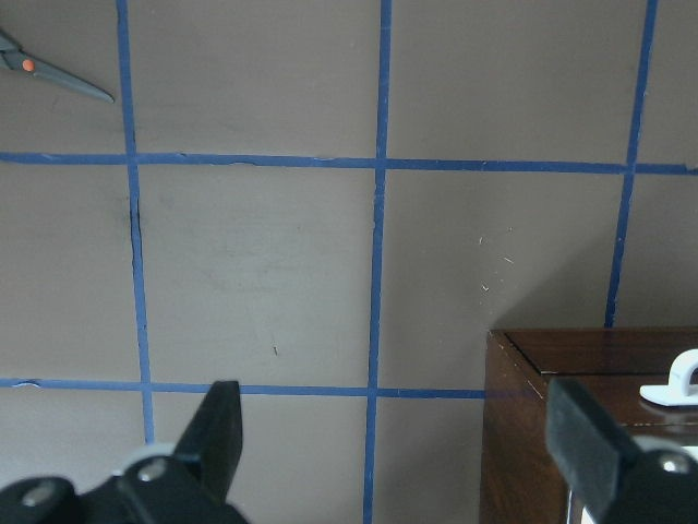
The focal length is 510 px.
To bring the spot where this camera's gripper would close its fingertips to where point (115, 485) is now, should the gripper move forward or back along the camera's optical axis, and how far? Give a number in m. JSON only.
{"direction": "back", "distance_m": 0.063}

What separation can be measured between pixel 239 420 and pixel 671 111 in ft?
1.626

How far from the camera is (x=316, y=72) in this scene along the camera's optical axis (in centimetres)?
46.5

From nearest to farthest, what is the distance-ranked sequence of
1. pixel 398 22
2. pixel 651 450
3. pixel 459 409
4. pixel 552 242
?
pixel 651 450 < pixel 398 22 < pixel 552 242 < pixel 459 409

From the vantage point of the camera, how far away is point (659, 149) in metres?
0.478

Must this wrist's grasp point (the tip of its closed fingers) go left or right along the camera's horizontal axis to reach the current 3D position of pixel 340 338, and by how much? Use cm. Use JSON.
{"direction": "left", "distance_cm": 2.9}

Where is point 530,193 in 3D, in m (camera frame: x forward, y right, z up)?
(0.486, 0.165, 0.064)

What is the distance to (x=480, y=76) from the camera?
1.526 feet

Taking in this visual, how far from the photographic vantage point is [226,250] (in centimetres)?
49.9

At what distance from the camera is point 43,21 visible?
0.457 meters

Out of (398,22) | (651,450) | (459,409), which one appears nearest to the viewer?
(651,450)

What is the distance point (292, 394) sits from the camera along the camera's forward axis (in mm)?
529

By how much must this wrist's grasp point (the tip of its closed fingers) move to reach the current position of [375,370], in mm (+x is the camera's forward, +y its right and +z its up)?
(365, 7, -74)

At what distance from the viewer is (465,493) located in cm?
55.2

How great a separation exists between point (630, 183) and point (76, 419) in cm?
60.8

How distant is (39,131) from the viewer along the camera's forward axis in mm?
476

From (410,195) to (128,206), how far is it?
0.890 ft

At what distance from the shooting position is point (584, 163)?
0.480 metres

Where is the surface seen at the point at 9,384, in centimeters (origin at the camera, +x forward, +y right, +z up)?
(52.8, -36.3, -12.9)

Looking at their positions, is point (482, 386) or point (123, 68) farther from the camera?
point (482, 386)

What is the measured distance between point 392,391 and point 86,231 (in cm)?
34.2

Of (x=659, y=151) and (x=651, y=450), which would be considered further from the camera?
(x=659, y=151)

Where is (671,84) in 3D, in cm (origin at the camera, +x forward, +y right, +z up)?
(46.6, 28.7, 16.1)

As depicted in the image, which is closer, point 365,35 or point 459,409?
point 365,35

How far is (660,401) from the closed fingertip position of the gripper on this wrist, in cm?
27.6

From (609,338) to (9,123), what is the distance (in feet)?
1.951

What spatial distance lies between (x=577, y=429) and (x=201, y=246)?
0.431 m
